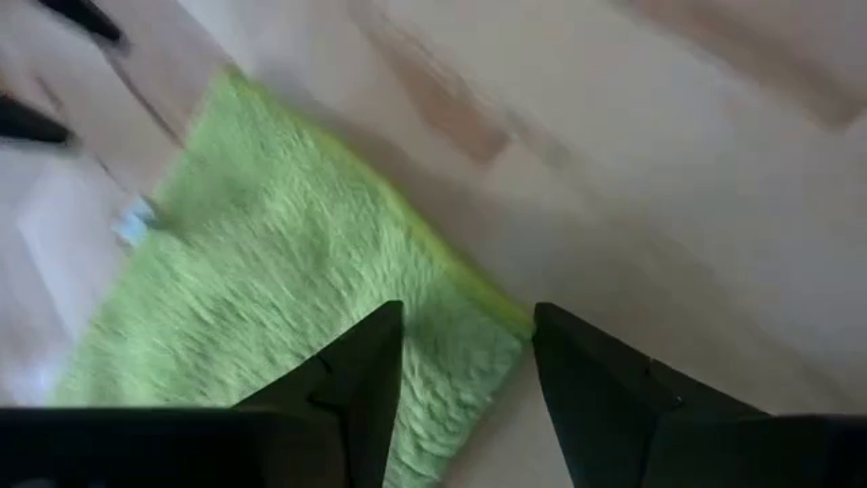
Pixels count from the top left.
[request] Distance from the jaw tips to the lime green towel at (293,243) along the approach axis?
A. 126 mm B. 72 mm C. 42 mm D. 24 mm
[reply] D
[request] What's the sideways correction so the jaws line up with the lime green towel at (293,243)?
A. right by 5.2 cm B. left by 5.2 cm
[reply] B
